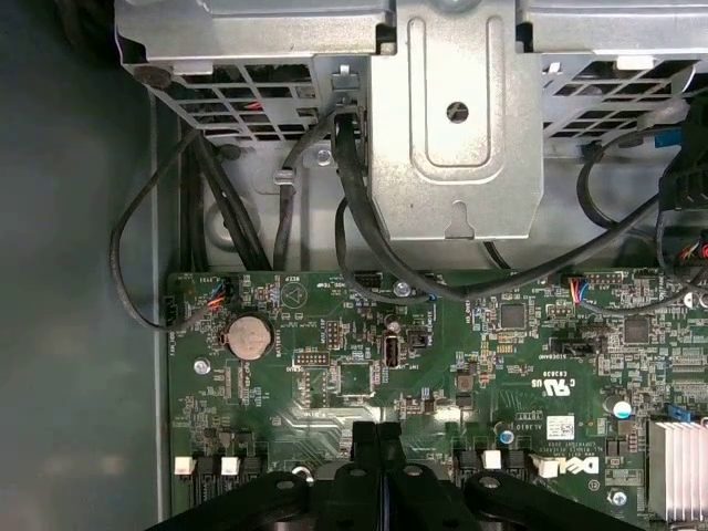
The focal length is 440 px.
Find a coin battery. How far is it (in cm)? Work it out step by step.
Location: (249, 334)
Opposite edges: (233, 353), (266, 321)
Size in pixels = √((266 − 233)² + (353 − 321)²) = 46 px
Actual size ≈ 2.1 cm
Depth = focal length × actual size ÷ size in pixels = 440 × 2.1 ÷ 46 = 20.1 cm
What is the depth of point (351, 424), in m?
0.205
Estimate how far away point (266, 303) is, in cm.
20.6
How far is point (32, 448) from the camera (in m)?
0.123
